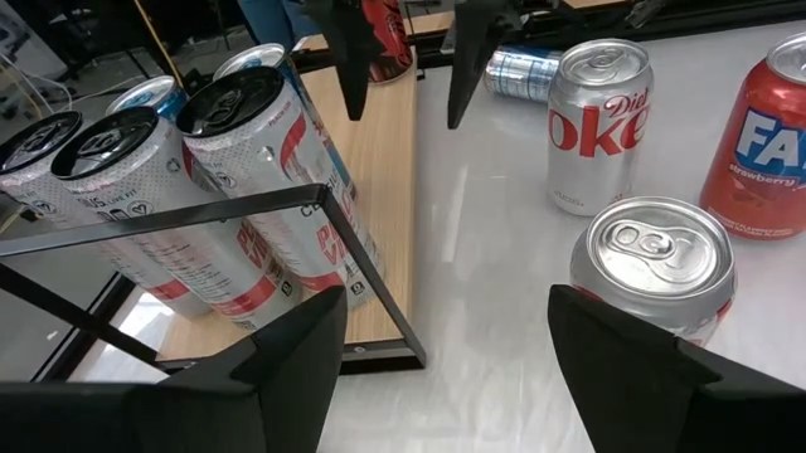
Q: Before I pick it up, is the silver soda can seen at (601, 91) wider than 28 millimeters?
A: Yes.
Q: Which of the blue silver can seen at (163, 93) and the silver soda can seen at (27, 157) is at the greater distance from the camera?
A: blue silver can
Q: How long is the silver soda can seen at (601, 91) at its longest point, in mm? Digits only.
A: 127
